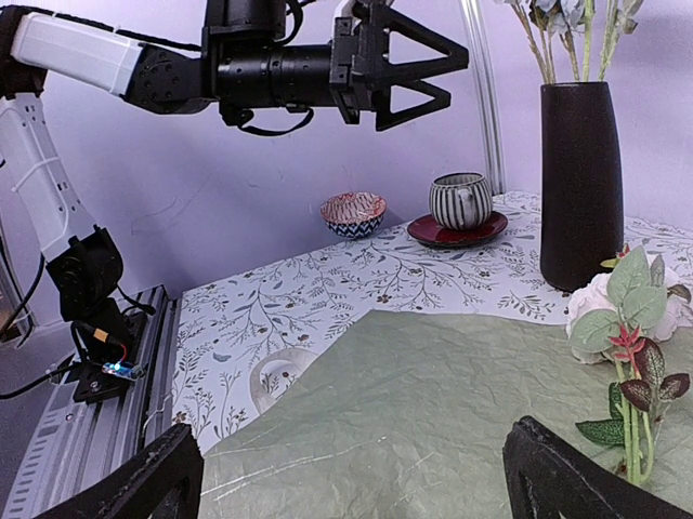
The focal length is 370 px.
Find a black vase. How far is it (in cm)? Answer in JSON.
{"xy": [580, 168], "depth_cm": 29.8}
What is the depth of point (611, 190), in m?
0.297
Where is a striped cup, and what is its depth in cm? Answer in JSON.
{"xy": [460, 202], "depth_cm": 51.2}
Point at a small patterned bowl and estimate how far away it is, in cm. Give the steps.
Location: (352, 215)
Opposite edges: (322, 215), (383, 215)
Span in pixels = 383 − 322 = 61 px
Actual span ≈ 10.9 cm
Distance = focal length × actual span / span in pixels = 370 × 10.9 / 61 = 66.1 cm
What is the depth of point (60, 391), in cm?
32.1
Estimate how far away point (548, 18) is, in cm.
29.0
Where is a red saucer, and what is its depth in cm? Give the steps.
Location: (425, 229)
Opposite edges: (408, 232), (506, 227)
Span in pixels = √((506 − 408)² + (232 − 227)²) = 98 px
Actual span ≈ 14.9 cm
Distance = focal length × actual span / span in pixels = 370 × 14.9 / 98 = 56.3 cm
